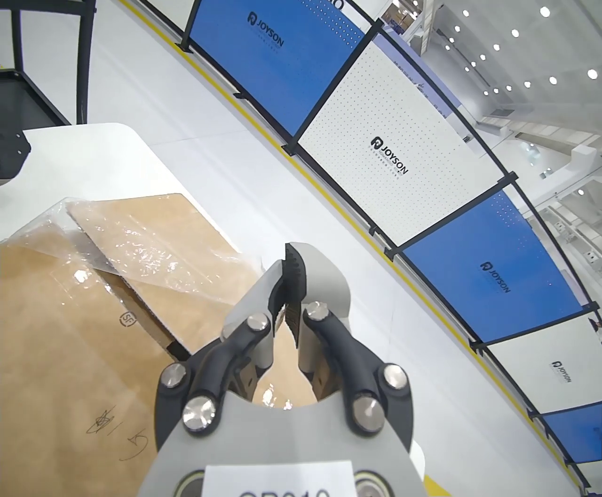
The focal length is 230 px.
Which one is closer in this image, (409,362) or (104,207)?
(104,207)

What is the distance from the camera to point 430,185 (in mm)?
1927

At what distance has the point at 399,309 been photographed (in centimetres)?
189.0

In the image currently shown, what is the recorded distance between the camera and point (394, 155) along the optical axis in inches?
76.18

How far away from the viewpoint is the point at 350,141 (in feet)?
6.647

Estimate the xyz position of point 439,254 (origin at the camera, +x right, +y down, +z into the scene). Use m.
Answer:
(1.423, 0.068, 2.153)

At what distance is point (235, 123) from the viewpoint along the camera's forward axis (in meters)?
1.968

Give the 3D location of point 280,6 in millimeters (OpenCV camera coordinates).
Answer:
(-95, -1942, 1686)

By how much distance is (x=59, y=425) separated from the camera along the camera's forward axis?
0.116 m

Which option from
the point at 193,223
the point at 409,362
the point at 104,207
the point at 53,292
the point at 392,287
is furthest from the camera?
the point at 392,287

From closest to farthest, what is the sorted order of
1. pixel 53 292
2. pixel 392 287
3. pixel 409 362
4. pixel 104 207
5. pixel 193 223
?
pixel 53 292
pixel 104 207
pixel 193 223
pixel 409 362
pixel 392 287

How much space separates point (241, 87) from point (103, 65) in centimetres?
112.9

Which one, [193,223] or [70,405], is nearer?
[70,405]

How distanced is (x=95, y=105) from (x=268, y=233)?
1.237m

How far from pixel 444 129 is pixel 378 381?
223.2 centimetres

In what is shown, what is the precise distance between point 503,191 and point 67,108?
9.644 feet

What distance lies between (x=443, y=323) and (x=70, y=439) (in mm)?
2752

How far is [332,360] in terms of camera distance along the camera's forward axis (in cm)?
7.3

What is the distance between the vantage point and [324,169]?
7.407 feet

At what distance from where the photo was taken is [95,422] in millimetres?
124

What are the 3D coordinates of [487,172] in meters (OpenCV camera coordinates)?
(1.540, -0.604, 1.702)

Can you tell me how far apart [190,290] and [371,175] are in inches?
86.28

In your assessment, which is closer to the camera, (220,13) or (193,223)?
(193,223)
